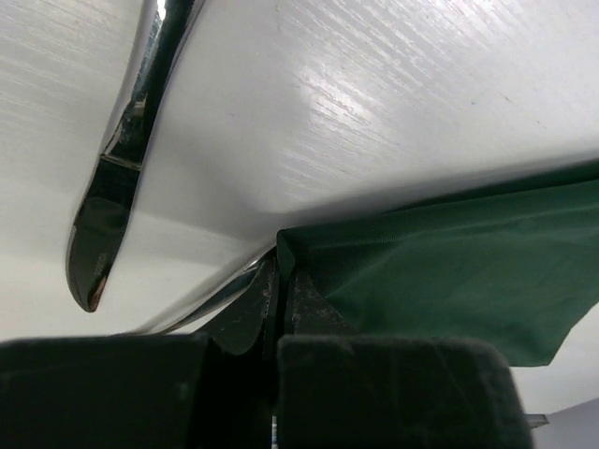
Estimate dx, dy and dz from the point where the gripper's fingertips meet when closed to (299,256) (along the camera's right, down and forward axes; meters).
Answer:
(0.005, -0.005, -0.002)

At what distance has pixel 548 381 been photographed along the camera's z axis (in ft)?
1.427

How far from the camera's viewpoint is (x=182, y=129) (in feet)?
0.347

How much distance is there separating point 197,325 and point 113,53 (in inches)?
5.48

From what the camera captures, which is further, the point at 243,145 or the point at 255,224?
the point at 255,224

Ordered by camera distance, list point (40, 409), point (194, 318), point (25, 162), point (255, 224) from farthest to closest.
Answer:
point (194, 318), point (255, 224), point (25, 162), point (40, 409)

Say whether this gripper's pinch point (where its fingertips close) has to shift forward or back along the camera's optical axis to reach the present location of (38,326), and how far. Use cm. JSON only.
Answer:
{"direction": "forward", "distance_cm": 2.0}

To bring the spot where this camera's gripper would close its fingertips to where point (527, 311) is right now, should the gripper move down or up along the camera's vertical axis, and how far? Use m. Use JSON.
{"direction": "down", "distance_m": 0.037}

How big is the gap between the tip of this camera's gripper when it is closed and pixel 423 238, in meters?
0.059

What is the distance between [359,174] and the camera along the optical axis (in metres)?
0.131

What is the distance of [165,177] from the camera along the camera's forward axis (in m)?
0.117

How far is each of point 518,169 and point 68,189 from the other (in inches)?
6.34

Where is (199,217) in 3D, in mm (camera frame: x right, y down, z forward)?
(-37, -4, 134)

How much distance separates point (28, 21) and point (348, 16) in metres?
0.073

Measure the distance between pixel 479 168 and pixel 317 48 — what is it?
0.264ft

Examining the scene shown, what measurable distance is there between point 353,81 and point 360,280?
9.8 centimetres

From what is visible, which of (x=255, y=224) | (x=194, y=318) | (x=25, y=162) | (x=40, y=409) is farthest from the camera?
(x=194, y=318)

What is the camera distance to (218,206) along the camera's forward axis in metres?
0.131

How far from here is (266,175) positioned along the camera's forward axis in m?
0.124

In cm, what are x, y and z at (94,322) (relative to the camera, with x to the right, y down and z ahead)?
(-10.0, 4.4, 17.4)

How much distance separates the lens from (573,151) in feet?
0.456

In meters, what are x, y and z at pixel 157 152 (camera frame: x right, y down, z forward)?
(-0.044, -0.023, 0.110)

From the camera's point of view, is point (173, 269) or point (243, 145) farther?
point (173, 269)

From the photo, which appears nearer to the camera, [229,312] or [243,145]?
[229,312]

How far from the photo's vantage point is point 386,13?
0.297 feet

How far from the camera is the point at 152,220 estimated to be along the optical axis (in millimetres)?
131

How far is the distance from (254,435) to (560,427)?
0.811 m
